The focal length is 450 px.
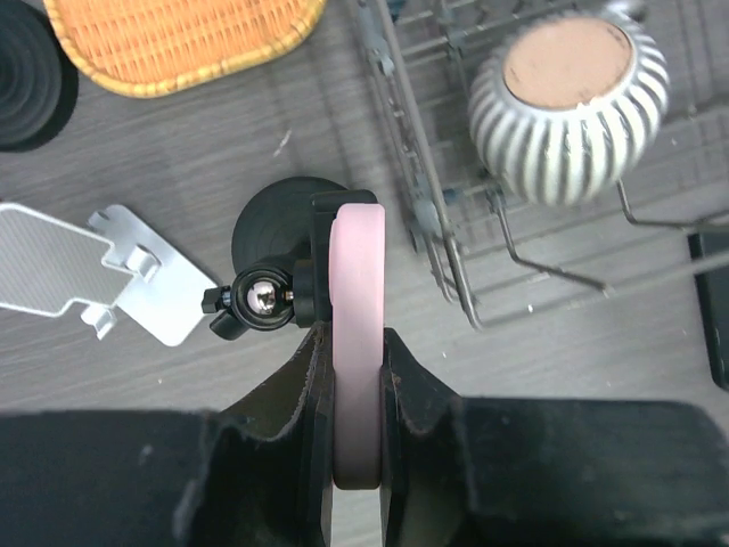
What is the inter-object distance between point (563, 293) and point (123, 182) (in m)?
0.363

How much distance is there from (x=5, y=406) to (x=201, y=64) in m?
0.325

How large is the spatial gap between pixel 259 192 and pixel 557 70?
0.215m

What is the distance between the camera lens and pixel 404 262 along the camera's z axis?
36.0 cm

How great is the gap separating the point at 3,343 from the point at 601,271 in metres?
0.495

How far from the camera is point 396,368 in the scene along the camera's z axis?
0.099 metres

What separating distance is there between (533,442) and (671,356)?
0.426 meters

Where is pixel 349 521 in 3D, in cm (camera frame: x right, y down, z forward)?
(-1.5, 21.7, 39.3)

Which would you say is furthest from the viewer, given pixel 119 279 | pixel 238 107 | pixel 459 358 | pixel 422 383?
pixel 459 358

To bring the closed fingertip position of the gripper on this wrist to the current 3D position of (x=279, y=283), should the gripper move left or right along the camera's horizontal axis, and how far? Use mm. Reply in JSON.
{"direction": "left", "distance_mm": 30}

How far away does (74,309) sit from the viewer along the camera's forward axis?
1.187 ft

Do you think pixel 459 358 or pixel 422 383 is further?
pixel 459 358

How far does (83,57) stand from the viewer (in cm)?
31.0

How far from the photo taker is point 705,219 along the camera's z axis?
1.172 ft

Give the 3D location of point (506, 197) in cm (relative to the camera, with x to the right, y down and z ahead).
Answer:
(11.1, -6.2, 35.4)

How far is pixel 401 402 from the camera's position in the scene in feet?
0.262

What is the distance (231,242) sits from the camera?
1.162 ft

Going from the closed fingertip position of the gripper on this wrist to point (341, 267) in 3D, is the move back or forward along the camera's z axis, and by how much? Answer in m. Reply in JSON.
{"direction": "back", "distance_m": 0.041}

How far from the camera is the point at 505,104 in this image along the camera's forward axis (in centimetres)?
22.8

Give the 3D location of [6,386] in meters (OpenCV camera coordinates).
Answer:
(-0.301, 0.093, 0.370)

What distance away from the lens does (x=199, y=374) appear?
371 millimetres

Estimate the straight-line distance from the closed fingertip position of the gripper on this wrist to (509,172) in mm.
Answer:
147

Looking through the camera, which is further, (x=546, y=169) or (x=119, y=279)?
(x=119, y=279)

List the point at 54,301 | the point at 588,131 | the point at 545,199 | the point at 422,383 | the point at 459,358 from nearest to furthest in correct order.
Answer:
the point at 422,383 → the point at 588,131 → the point at 545,199 → the point at 54,301 → the point at 459,358

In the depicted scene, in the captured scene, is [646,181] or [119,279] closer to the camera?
[119,279]

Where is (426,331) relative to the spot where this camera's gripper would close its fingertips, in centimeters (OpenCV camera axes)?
(5.4, 2.7, 21.9)

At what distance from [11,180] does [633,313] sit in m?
0.511
